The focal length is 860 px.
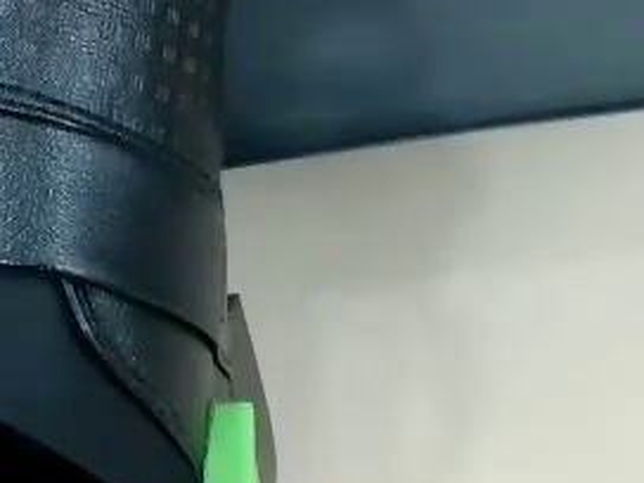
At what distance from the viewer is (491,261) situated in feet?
1.155

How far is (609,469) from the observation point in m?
0.368

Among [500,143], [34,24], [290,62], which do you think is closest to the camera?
[34,24]

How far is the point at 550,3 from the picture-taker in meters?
0.269

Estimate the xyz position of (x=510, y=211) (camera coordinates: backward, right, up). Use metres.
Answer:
(-0.349, 0.078, 0.012)

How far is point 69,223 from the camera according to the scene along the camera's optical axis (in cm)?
10.9

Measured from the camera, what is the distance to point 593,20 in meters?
0.272

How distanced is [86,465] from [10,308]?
0.076 ft

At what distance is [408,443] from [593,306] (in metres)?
0.098

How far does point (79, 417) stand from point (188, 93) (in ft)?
0.168

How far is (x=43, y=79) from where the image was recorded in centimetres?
11.0

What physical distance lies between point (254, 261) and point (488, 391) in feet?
0.376

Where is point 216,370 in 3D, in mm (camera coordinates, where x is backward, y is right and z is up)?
(-139, -17, -21)

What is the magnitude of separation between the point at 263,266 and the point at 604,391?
0.524 ft

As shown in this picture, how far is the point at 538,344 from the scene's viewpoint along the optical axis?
35.8 cm

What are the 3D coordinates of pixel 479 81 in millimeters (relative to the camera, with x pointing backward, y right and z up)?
(-278, 53, 52)

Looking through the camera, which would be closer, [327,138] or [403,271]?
[327,138]

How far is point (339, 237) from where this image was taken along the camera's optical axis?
0.349 metres

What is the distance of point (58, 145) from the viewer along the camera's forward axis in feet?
0.361

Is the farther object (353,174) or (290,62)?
(353,174)

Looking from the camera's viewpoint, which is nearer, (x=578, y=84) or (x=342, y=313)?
(x=578, y=84)

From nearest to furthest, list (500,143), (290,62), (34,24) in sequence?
(34,24)
(290,62)
(500,143)

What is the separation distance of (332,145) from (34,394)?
19.1 centimetres
